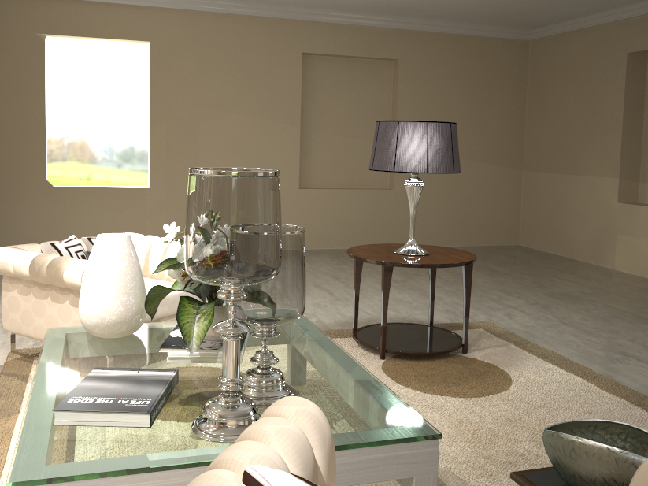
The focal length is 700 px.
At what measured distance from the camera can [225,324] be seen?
1.82 m

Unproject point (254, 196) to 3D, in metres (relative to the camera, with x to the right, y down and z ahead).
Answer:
(-0.17, -0.11, 1.69)

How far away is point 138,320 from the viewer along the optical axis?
2.64 meters

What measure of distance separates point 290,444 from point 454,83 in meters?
6.49

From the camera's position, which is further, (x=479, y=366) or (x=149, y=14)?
(x=149, y=14)

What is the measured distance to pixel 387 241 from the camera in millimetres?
7275

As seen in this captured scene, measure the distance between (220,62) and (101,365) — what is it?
319 cm

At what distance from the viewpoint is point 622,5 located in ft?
19.9

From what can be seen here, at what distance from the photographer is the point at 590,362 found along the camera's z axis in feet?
11.7

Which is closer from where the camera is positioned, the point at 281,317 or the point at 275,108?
the point at 281,317

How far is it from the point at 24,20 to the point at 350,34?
300cm

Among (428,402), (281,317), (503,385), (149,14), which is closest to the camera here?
(281,317)

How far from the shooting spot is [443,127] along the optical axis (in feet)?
11.2

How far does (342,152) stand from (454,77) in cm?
144

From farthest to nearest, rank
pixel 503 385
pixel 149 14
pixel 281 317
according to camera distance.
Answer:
pixel 149 14
pixel 503 385
pixel 281 317

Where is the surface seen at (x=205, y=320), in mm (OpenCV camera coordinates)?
(-389, 255, 2315)

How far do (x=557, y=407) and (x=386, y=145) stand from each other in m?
1.43

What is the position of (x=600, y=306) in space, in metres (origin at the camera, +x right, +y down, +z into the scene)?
(1.90, 0.44, 4.84)

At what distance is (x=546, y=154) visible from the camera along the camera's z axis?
7254 millimetres

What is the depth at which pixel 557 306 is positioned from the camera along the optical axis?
4.80m

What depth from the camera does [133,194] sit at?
6.42m

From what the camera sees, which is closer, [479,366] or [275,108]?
[479,366]

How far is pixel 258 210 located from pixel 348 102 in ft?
18.2
